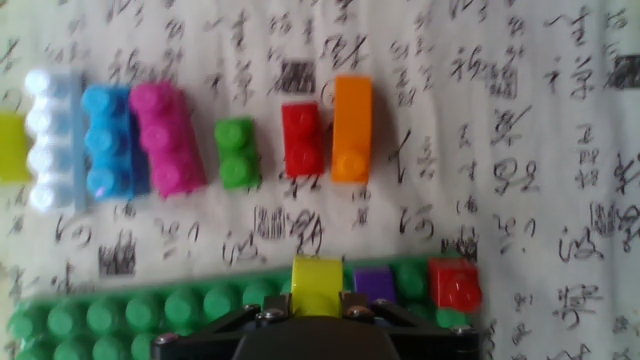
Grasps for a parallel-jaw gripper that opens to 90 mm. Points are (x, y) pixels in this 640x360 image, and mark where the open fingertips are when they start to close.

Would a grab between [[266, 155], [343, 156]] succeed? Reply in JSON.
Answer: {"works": false, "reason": "blocked"}

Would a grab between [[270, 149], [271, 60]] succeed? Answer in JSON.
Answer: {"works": false, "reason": "slips"}

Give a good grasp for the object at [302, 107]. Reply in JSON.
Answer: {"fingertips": [[267, 142], [337, 140]]}

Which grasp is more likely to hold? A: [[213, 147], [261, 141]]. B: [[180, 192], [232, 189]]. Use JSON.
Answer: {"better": "A", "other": "finger_hits_object"}

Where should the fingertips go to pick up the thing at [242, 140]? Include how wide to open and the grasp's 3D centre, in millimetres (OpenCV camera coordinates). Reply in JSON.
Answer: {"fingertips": [[209, 157], [268, 149]], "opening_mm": 52, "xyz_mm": [-73, -19, 395]}

